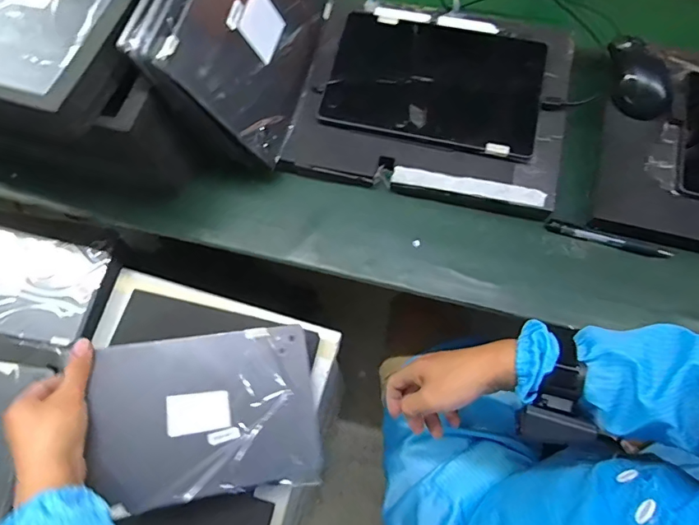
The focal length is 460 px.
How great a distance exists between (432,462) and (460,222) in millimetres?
310

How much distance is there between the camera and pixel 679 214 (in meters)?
0.495

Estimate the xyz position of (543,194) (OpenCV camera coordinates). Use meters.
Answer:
(0.215, -0.075, 0.509)

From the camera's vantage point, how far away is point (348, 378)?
1.158 meters

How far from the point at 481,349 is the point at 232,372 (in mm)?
274

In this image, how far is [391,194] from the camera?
54.4 centimetres

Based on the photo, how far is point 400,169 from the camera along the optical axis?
529 mm

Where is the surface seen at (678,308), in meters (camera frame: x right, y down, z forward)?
(0.343, 0.048, 0.478)

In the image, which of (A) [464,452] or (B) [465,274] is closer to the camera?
(B) [465,274]

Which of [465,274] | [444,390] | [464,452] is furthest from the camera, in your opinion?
[464,452]

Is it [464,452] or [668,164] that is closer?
[668,164]

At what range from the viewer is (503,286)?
0.503 m

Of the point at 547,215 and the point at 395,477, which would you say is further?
the point at 395,477

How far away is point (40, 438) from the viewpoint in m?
0.408

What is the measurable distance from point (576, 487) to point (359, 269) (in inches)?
11.71

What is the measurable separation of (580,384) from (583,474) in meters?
0.089

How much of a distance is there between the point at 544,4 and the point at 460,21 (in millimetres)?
109

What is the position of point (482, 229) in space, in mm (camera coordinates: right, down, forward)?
(150, -38, 519)

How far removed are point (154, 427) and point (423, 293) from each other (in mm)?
320

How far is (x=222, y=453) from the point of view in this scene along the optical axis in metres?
0.495

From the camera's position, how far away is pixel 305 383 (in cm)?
53.8

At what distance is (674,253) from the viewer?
1.620 ft

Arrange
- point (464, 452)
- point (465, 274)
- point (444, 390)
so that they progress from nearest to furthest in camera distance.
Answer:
point (444, 390)
point (465, 274)
point (464, 452)
